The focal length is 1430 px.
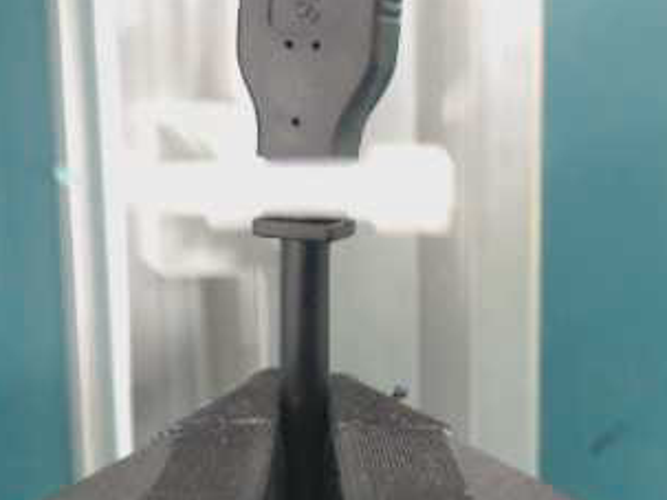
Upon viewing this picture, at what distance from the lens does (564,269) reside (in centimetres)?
22.7

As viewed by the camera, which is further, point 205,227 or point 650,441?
point 650,441

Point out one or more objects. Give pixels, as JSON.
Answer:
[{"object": "thin black USB cable", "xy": [300, 324]}]

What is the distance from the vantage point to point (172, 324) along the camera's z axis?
0.175 meters

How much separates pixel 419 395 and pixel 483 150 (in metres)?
0.034

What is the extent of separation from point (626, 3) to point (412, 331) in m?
0.069

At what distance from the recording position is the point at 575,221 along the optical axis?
227 mm

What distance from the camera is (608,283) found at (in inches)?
9.07

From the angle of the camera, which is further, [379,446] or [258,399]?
[258,399]

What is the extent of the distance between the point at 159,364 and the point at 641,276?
0.092 meters

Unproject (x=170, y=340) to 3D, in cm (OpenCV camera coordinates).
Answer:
(-2.0, 1.1, 17.5)

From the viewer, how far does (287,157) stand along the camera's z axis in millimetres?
153

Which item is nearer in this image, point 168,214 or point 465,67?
point 168,214

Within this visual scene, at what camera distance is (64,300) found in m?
0.196

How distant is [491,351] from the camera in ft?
0.645

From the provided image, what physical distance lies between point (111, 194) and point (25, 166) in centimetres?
2.7

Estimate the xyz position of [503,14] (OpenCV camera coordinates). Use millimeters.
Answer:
(22, -31, 191)

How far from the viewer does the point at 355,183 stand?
0.504ft
